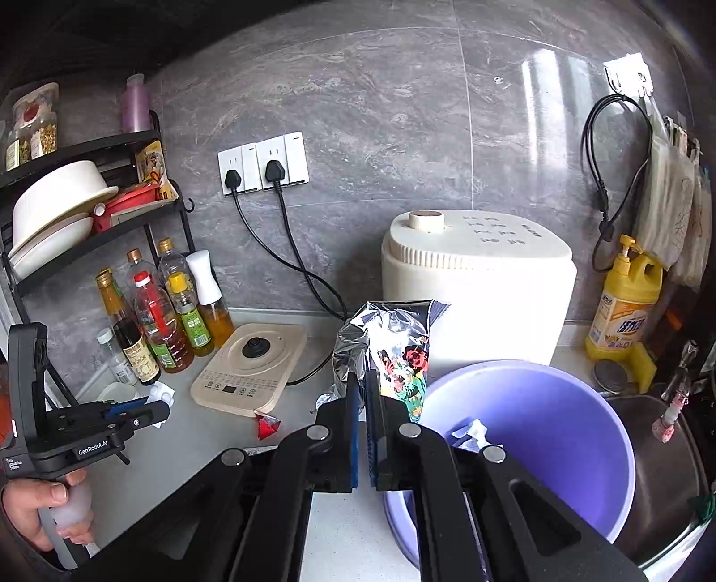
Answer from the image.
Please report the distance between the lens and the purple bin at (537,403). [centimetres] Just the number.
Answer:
20.6
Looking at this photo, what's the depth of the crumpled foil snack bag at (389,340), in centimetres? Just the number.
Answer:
16.2
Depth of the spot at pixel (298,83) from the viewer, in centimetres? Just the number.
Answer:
32.6
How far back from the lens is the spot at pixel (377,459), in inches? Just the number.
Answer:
2.6
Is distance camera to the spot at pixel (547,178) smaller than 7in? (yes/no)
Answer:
no
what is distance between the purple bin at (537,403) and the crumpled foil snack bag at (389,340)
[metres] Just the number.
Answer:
0.170
